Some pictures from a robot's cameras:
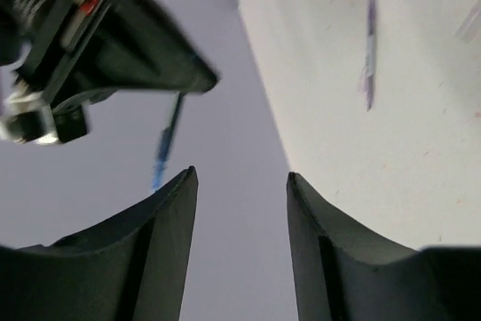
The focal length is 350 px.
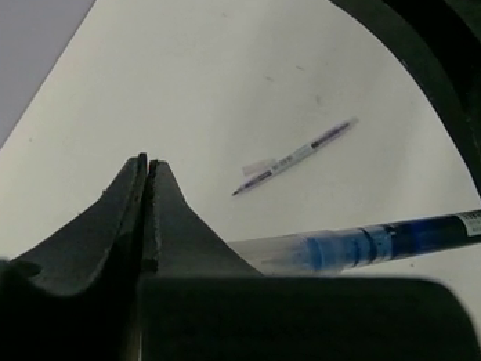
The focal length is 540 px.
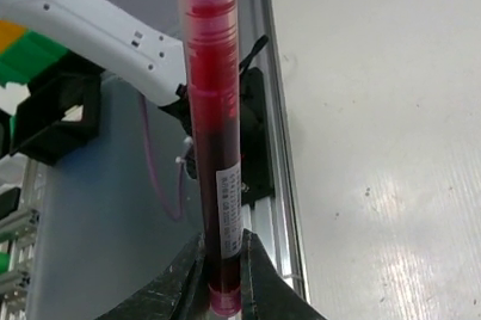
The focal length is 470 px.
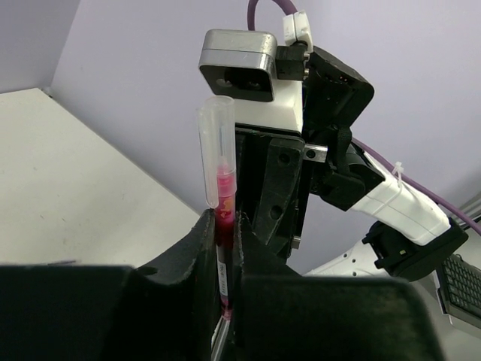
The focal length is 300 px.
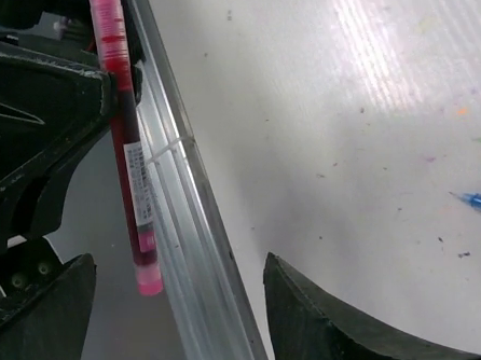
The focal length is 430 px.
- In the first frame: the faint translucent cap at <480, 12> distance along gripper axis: 7.5 in.
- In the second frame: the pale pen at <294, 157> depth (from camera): 21.8 in.
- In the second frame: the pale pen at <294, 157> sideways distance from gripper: Right by 5.1 in.
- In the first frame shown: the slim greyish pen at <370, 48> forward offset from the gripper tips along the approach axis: 11.0 in.
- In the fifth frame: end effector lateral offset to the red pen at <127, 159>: Left by 0.6 in.
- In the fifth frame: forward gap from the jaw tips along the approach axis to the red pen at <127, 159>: 0.9 in.
